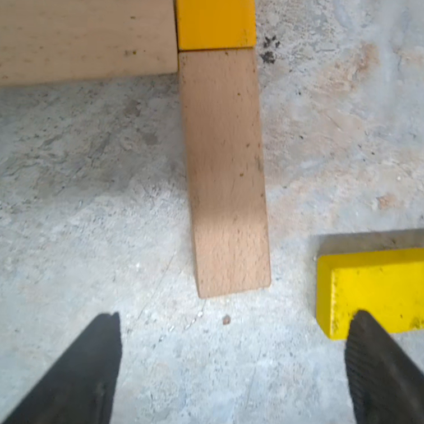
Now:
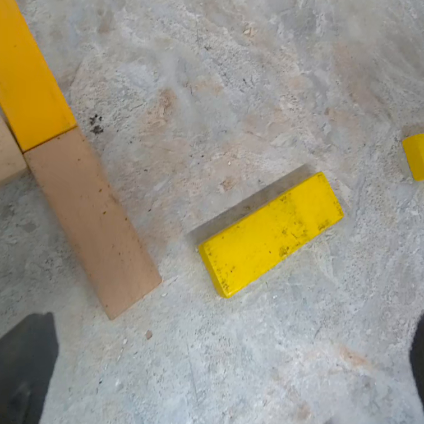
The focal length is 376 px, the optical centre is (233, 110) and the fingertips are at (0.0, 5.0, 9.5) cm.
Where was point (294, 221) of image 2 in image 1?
out of view
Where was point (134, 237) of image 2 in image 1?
[263, 221]
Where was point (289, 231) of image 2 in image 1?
out of view
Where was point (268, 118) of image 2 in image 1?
out of view
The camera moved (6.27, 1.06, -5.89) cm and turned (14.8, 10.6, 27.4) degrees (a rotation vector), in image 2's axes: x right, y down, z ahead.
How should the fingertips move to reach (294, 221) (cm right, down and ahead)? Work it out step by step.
In image 1: out of view, so can't triangulate
Depth by eye ≈ 22.3 cm
Right of the camera ≈ 3.6 cm
Down from the camera ≈ 6.1 cm
Offset = (right, down, depth) − fingertips = (3.6, 6.1, 22.3) − (0.0, 5.0, 9.5) = (3.6, 1.1, 12.8) cm
If I closed now, would that point be between the fingertips? no
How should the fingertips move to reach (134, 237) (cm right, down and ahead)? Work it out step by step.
In image 1: (263, 221)
Lens distortion: small
Without the rotation = (263, 221) rotated by (-14.8, -10.6, -27.4) degrees = (272, 319)
Disparity in x = 272 − 134 = 138 px
Pixels from centre = 272 − 233 = 39 px
Depth = (focal length × move right − pixels from centre × move ahead) ÷ disparity = (376 × 6.27 − 39 × (-5.89)) ÷ 138 = (2357.52 − (-229.71)) ÷ 138 = 2587.23 ÷ 138 = 18.7 cm
Right of the camera ≈ -4.9 cm
Down from the camera ≈ 5.9 cm
Offset = (right, down, depth) − fingertips = (-4.9, 5.9, 18.7) − (0.0, 5.0, 9.5) = (-4.9, 0.9, 9.2) cm
If I closed now, would that point be between the fingertips? no
